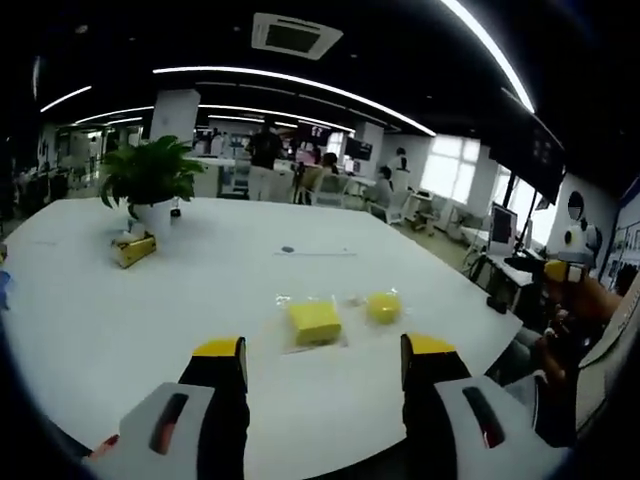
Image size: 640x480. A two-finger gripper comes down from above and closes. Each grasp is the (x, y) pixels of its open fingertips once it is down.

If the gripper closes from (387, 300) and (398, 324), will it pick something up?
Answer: Yes

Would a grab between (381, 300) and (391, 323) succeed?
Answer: Yes

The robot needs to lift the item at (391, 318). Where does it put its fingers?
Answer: [[364, 303], [399, 318]]

